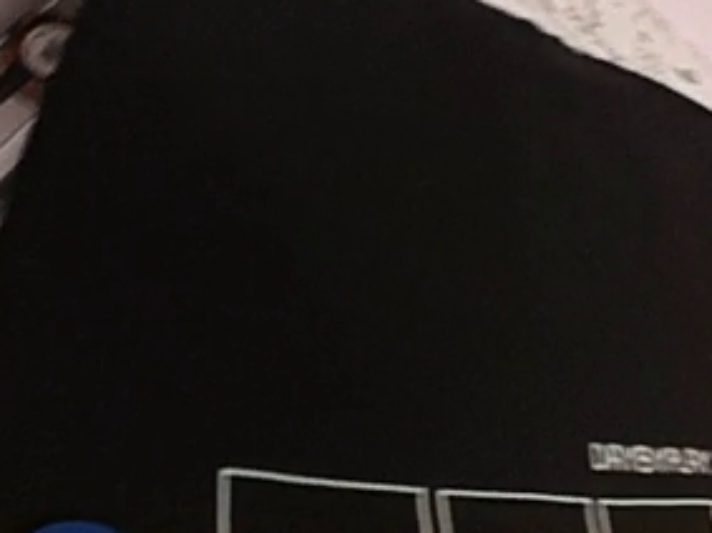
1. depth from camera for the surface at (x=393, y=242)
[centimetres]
31.9
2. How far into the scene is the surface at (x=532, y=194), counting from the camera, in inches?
14.6
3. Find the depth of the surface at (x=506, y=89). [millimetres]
393
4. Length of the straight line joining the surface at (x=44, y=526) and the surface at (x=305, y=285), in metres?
0.121
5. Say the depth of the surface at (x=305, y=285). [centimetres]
29.0
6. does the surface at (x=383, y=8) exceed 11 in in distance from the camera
yes
